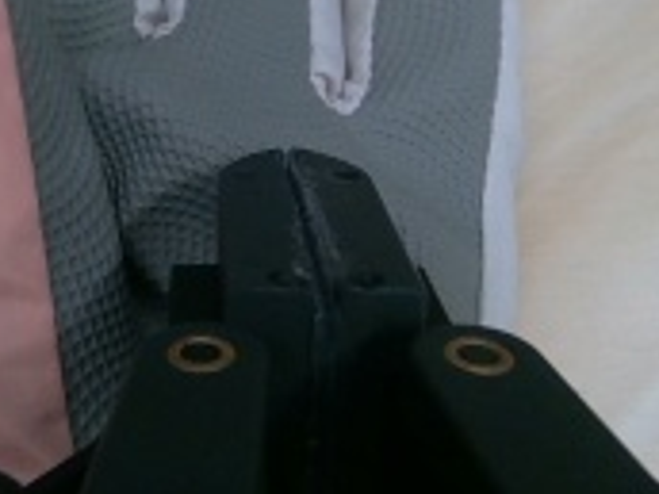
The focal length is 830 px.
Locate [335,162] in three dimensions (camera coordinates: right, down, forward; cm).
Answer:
(0.0, -1.1, 10.6)

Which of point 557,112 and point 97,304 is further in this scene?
point 557,112

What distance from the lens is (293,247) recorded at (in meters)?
0.087

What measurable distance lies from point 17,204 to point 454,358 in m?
0.057

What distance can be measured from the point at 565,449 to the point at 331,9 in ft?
0.261

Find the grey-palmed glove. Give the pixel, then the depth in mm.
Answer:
(247,13), 121 mm

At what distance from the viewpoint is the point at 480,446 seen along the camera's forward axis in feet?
0.214

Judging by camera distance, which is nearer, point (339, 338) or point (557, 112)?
point (339, 338)

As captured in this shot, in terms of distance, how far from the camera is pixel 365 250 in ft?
0.286

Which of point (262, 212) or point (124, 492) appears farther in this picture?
point (262, 212)

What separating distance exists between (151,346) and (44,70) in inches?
2.00

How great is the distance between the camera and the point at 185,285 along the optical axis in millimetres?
89

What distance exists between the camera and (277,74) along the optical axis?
11.7 centimetres

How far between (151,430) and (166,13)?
0.081 metres

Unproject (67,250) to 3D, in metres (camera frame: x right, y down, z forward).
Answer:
(-0.032, 0.001, 0.099)

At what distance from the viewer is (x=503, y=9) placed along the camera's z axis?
12.0cm

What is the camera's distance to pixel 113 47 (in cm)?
12.0

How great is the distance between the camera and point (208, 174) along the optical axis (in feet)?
0.351
